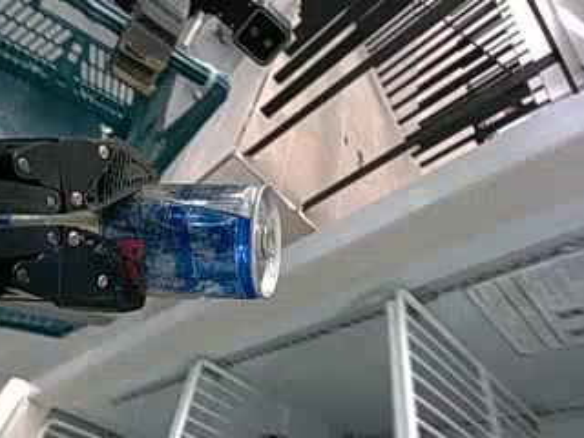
Q1. The spot at pixel (577, 354) and the can at (198, 241): distance (centimeters)? Leave out the unit.
A1. 42

Q2. Given the spot at pixel (88, 407) and the spot at pixel (548, 247), return the one farther from the camera.
A2. spot at pixel (88, 407)

Q3. At what distance from the camera does the can at (198, 241) appear (centimeters)? Leave out the unit.
A3. 19

Q4. I want to know how far the spot at pixel (473, 373) is from the spot at pixel (311, 353). In centimeters, please. Leave out the unit.
A4. 17

